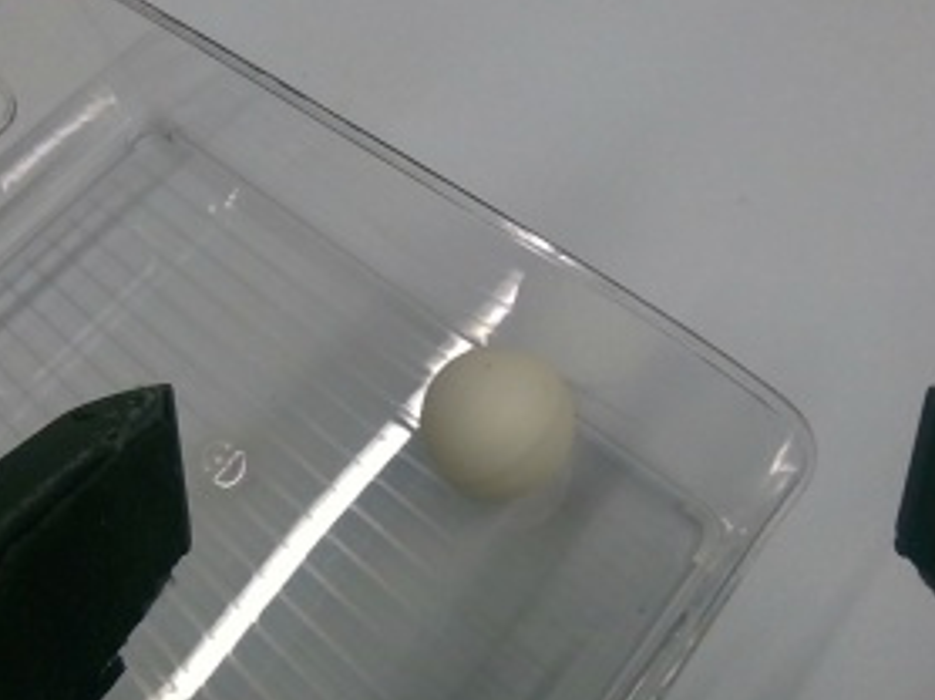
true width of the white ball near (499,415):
38 millimeters
